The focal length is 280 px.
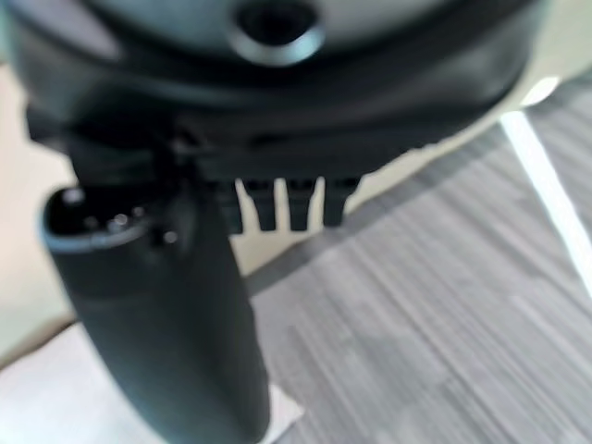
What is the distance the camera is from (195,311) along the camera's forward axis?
72 mm

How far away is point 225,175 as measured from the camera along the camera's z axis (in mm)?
69

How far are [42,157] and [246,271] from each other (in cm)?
36.1

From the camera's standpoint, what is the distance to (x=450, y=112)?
59 millimetres

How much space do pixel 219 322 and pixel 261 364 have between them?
0.038 meters

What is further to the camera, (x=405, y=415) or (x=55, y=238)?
(x=405, y=415)

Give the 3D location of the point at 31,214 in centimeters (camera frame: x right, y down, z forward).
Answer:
(-32.0, -2.1, 33.8)

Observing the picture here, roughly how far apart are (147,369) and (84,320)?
0.022 meters

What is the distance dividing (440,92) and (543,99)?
0.954 m

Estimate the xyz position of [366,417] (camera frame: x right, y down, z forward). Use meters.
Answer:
(0.122, 0.319, 0.479)

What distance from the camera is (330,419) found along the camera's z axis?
1.599ft

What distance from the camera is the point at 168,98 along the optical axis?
51 millimetres

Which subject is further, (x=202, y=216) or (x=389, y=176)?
(x=389, y=176)

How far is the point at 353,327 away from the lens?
54.6cm

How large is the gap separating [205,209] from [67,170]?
39.1 centimetres

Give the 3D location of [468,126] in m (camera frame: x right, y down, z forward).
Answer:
(0.040, -0.024, 0.064)

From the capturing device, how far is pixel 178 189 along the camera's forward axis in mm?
67

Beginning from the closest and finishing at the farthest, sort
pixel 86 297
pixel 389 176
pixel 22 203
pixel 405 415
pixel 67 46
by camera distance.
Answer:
pixel 67 46 → pixel 86 297 → pixel 22 203 → pixel 405 415 → pixel 389 176

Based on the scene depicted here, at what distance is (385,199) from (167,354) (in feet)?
2.122

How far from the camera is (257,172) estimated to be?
69 millimetres

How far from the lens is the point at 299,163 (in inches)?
2.69

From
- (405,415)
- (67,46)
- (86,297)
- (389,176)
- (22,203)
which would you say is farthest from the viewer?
(389,176)

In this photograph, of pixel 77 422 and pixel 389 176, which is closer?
pixel 77 422
